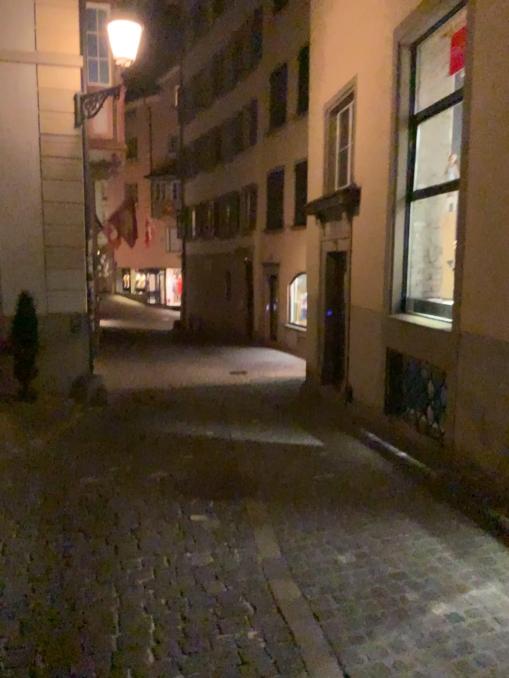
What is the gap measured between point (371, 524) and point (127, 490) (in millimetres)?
1983

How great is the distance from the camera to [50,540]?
360 centimetres

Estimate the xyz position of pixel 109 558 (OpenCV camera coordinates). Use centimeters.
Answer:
(-86, 136, 337)

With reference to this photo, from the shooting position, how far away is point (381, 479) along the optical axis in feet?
15.9

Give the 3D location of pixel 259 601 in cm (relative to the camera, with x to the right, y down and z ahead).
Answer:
(3, 142, 298)

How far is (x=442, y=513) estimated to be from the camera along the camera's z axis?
409 cm

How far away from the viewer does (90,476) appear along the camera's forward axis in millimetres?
4910

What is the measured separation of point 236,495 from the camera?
458 cm

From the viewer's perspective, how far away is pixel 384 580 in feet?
10.4

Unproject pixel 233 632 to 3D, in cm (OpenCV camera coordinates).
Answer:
(-10, 142, 267)

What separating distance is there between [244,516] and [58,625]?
1.67m

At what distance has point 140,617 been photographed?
9.13 feet

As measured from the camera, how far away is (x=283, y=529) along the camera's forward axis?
3865 mm

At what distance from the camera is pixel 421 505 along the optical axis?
4.26 metres
